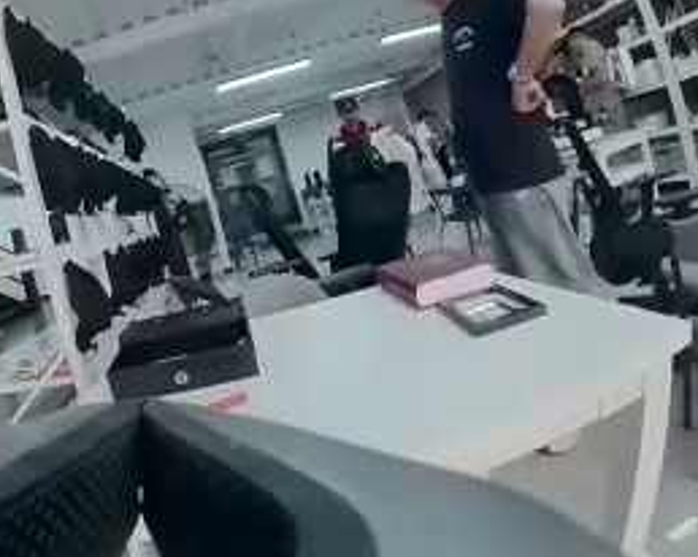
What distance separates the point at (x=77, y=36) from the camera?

That's 250.6 centimetres.

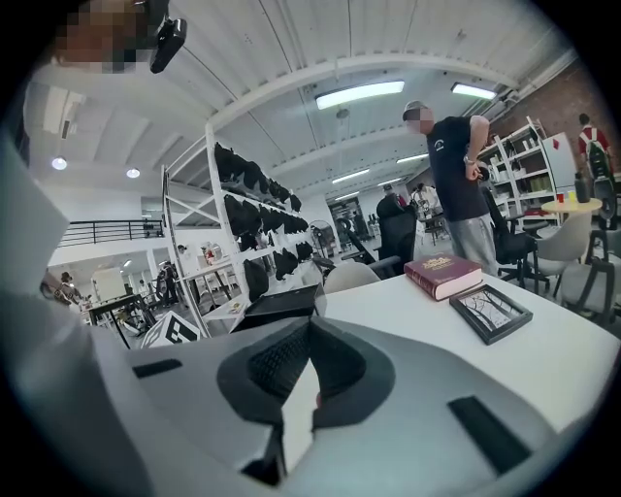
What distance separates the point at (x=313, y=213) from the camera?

That's 446.2 centimetres.

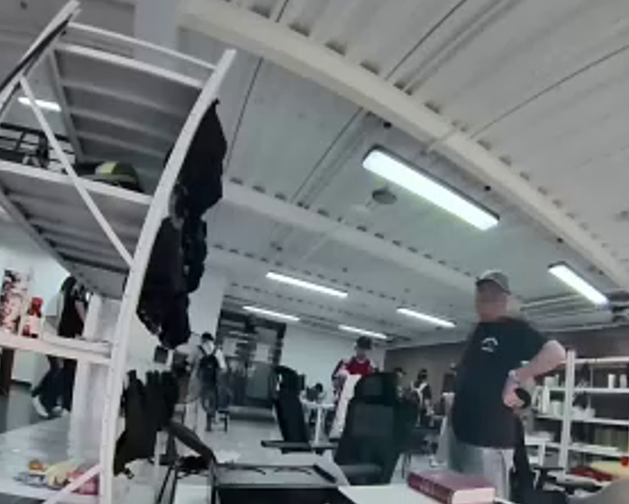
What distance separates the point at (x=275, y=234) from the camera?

That's 445.4 centimetres.

